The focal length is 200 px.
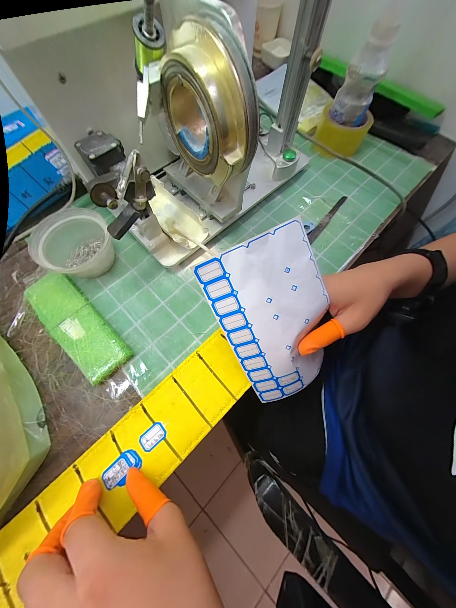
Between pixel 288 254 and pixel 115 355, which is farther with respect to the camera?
pixel 115 355

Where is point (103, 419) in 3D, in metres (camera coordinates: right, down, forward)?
(-0.151, 0.140, 0.239)

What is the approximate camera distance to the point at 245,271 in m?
0.190

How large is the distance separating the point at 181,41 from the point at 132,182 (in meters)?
0.123

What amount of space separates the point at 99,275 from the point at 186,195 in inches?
7.50

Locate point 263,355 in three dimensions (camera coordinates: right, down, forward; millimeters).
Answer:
(40, 58, 222)

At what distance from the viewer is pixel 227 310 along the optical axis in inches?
8.17

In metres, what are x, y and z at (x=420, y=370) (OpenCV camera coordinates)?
(0.257, 0.089, 0.264)

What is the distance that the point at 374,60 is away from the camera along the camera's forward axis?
0.307 metres

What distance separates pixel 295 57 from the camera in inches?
10.40

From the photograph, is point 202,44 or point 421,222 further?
point 421,222

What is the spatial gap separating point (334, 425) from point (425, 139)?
0.599 metres

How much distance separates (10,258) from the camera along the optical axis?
31.4 centimetres

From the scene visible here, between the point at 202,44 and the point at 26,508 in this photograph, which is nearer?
the point at 202,44

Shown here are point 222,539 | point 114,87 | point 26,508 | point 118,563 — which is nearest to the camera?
point 118,563

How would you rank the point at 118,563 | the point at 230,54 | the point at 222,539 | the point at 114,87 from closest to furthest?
the point at 118,563 → the point at 230,54 → the point at 114,87 → the point at 222,539

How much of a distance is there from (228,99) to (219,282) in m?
0.161

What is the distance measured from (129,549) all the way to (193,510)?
2.676 ft

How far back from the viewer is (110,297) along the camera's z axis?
0.293 meters

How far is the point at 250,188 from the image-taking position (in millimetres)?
344

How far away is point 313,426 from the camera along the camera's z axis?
0.310 m

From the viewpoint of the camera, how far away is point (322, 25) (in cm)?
25.2

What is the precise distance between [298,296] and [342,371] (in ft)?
0.620
